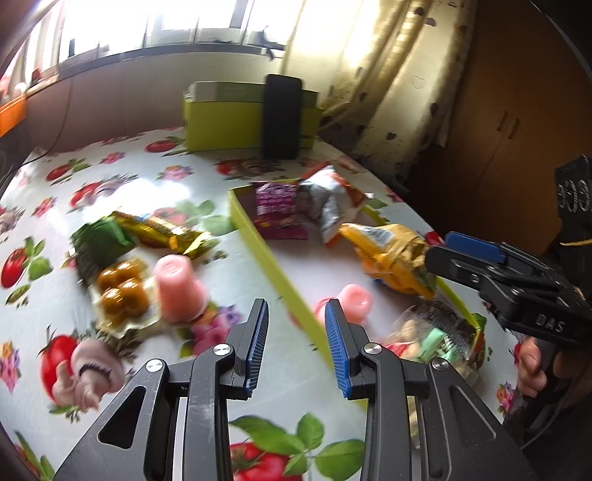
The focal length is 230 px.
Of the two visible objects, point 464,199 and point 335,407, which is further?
point 464,199

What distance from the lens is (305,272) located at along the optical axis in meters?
0.221

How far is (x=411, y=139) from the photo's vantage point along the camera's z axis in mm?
751

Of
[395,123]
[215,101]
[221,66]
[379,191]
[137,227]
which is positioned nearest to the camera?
[137,227]

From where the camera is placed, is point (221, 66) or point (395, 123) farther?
point (395, 123)

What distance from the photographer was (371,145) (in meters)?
0.798

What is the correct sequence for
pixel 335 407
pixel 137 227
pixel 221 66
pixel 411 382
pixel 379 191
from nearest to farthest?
pixel 411 382 → pixel 335 407 → pixel 137 227 → pixel 379 191 → pixel 221 66

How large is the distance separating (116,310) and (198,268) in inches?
3.42

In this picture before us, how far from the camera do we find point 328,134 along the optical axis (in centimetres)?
70.1

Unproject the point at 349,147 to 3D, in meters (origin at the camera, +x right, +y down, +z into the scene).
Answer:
(0.209, -0.379, 0.778)

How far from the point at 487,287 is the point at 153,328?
0.749 ft

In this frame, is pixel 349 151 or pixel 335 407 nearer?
pixel 335 407

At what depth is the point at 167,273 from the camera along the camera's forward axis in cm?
14.0

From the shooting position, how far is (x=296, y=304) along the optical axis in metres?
0.172

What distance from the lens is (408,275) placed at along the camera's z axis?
0.171m

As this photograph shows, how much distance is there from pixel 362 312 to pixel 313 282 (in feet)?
0.223

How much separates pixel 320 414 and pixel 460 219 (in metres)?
0.962

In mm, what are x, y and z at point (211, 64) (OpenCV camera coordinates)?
(-222, -495, 432)

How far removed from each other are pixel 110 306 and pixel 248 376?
14.0 centimetres

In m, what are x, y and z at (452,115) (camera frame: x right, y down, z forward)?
(0.673, -0.565, 0.665)

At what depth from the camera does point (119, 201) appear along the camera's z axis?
231mm

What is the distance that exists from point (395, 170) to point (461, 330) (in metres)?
0.876

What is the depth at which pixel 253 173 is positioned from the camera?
13.26 inches
